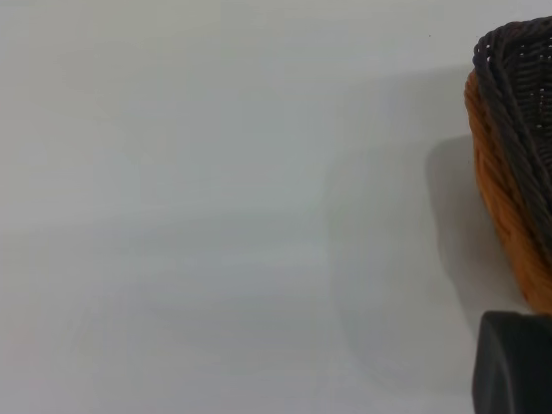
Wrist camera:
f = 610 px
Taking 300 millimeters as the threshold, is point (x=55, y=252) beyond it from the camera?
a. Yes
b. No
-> a
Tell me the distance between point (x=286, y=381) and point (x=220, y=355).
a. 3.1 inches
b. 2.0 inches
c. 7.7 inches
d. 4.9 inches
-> b
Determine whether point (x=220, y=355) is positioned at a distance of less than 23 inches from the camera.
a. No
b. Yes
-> b
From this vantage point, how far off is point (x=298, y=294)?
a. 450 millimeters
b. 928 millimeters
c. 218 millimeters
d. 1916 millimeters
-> a
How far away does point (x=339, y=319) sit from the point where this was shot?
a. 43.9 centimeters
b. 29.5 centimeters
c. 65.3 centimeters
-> a
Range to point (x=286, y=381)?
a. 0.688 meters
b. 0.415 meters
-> b
